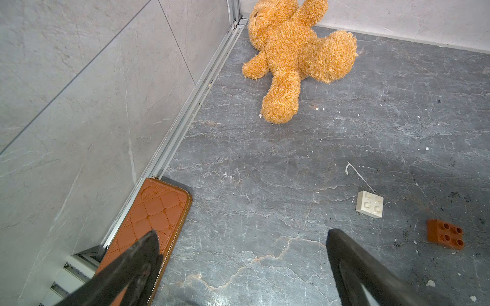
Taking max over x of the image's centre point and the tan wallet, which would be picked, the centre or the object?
the centre

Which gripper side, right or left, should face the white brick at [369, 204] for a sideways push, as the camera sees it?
right

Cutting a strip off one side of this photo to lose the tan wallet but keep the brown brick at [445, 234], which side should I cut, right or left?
left

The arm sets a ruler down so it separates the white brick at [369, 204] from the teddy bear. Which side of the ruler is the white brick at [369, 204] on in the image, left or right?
right

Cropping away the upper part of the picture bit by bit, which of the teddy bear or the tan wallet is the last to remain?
the tan wallet

